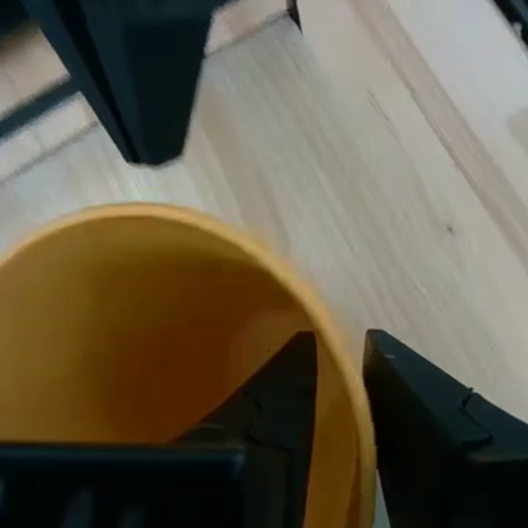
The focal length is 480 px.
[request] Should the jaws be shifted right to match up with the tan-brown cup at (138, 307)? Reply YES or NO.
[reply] NO.
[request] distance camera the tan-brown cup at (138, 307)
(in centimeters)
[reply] About 12.8 centimeters.
